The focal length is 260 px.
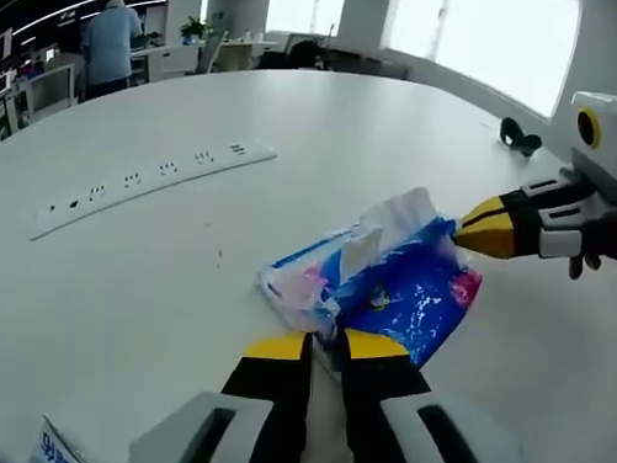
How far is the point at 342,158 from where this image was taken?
1.004 feet

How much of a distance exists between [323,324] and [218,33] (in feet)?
6.723

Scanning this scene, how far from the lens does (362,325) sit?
0.435 feet

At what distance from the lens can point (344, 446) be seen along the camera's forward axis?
0.095 meters

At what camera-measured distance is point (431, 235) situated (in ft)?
0.545

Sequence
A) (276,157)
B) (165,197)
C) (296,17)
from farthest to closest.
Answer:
(296,17)
(276,157)
(165,197)

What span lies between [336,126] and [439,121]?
1.181 feet

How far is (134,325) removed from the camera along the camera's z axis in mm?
123

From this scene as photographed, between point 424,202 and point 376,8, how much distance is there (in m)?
2.843

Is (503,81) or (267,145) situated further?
(503,81)

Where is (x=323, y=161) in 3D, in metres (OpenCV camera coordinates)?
(0.017, -0.080, 0.293)

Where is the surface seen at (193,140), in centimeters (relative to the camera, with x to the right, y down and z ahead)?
(-14.7, -11.4, 29.7)

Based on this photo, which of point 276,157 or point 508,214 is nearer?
point 508,214

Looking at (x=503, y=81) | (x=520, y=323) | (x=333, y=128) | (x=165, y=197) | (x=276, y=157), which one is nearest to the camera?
(x=520, y=323)

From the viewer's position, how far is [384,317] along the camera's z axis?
0.455ft

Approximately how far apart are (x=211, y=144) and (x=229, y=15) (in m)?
5.822

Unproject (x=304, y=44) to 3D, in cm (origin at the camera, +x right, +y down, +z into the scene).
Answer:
(-4.5, -166.5, 190.7)

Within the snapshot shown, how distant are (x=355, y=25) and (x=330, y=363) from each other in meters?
3.094

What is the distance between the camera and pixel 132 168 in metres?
0.239

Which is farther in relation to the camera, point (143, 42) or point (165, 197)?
point (143, 42)

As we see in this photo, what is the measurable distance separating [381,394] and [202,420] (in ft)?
0.169

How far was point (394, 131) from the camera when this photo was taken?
1.393ft

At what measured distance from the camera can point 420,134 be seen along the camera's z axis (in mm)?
439
